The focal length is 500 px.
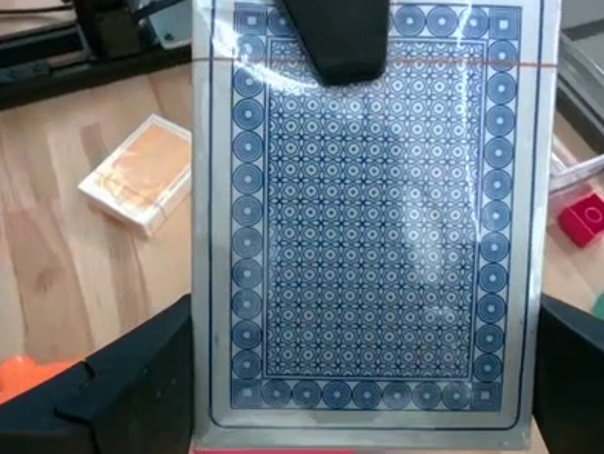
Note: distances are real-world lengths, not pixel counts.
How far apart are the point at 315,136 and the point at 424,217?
0.079 feet

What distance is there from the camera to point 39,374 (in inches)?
11.87

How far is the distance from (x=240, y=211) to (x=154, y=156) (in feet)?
1.111

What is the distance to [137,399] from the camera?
2.78 inches

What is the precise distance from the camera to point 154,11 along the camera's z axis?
17.65 inches

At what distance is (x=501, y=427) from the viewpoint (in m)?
0.090

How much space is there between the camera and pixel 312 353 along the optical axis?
90 mm

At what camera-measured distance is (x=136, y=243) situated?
384 millimetres

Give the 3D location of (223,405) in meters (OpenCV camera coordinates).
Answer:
(-0.014, 0.032, 0.091)

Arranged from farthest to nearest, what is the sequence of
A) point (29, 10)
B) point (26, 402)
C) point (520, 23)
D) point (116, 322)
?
point (29, 10), point (116, 322), point (520, 23), point (26, 402)

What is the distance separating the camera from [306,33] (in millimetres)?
83

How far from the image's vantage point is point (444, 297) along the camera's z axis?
8.9 centimetres

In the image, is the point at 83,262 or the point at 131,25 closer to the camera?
the point at 83,262

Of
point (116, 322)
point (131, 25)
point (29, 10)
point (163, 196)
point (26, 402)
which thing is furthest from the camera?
point (29, 10)

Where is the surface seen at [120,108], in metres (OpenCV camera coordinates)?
(-0.162, -0.106, 0.456)

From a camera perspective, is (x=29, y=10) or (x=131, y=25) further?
(x=29, y=10)

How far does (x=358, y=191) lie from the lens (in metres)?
0.088

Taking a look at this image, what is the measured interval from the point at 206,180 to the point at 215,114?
0.46 inches

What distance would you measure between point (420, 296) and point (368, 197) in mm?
20

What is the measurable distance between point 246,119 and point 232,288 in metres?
0.030

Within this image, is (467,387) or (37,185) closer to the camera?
(467,387)

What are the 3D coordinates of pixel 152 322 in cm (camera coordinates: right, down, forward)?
(-2.6, 1.7, 9.0)

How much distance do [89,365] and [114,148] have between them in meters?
0.391
